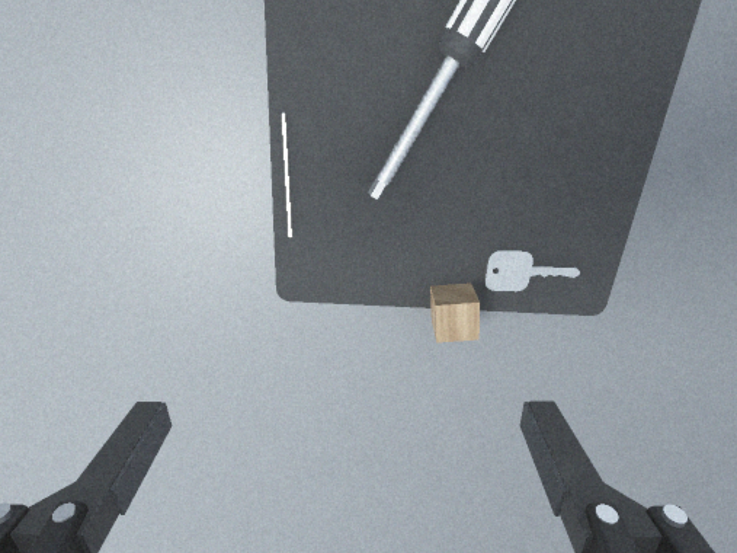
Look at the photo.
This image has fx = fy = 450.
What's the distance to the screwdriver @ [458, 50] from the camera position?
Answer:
approximately 8.2 inches
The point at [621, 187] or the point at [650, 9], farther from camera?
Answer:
the point at [621, 187]
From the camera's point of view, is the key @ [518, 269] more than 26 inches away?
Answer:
nope
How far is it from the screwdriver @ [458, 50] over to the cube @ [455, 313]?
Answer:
approximately 5.4 inches
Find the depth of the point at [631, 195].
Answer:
approximately 10.1 inches
